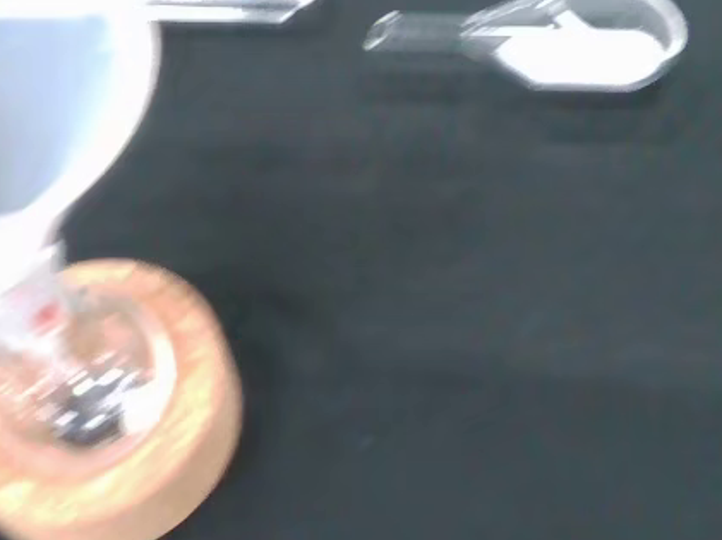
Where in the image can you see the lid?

Lid not found.

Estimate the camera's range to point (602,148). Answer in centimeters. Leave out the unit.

35.3

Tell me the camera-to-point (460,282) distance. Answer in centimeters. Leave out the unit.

33.2

